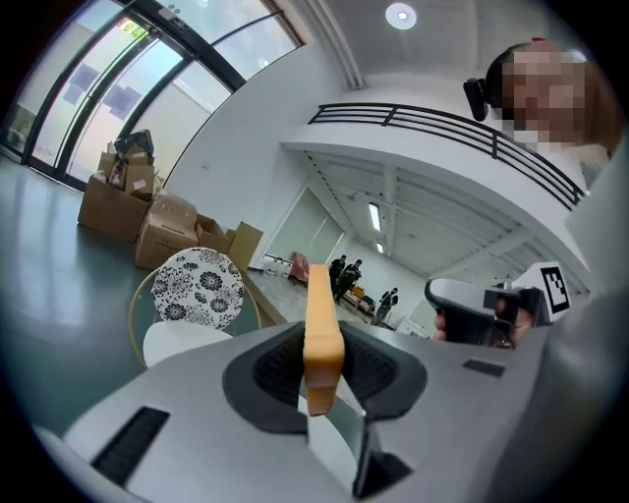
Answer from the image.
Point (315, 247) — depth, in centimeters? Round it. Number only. 512
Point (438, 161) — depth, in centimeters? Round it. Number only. 108
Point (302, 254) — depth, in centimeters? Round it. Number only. 458
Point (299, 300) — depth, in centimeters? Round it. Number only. 346
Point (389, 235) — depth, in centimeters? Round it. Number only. 402
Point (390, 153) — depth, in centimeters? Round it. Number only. 134
